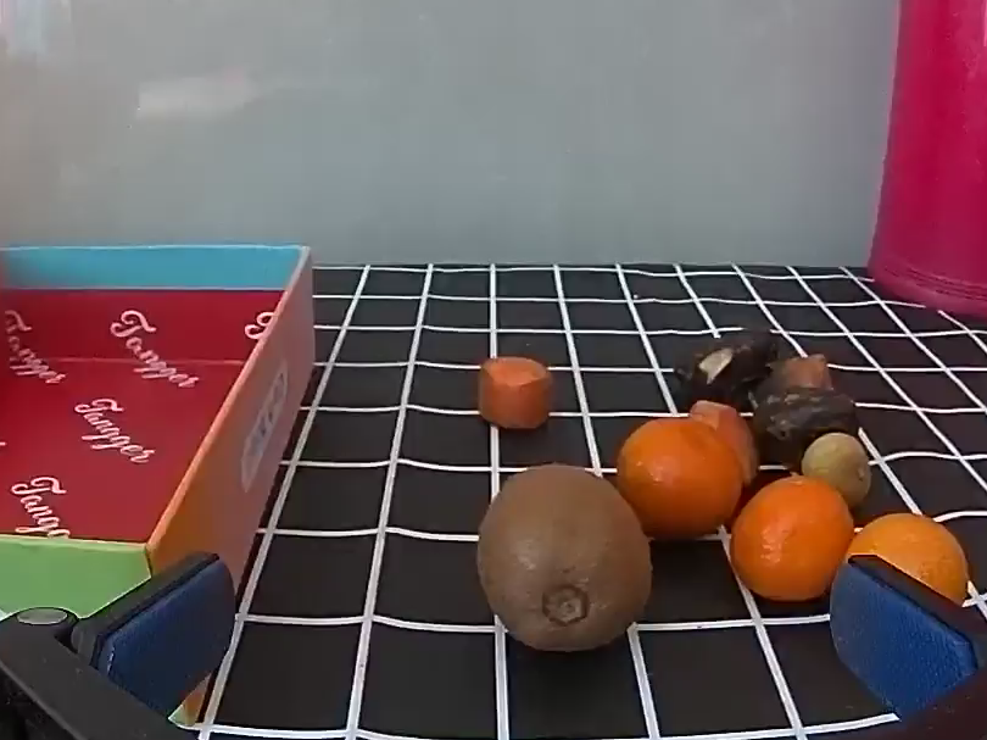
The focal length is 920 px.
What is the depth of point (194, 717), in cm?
21.2
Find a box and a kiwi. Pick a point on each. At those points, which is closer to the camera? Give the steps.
Box: pixel (65, 422), depth ≈ 35.1 cm
Kiwi: pixel (559, 547), depth ≈ 23.0 cm
Compare the depths: 23.0 < 35.1
Closer: kiwi
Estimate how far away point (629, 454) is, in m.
0.295
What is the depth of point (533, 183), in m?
0.597
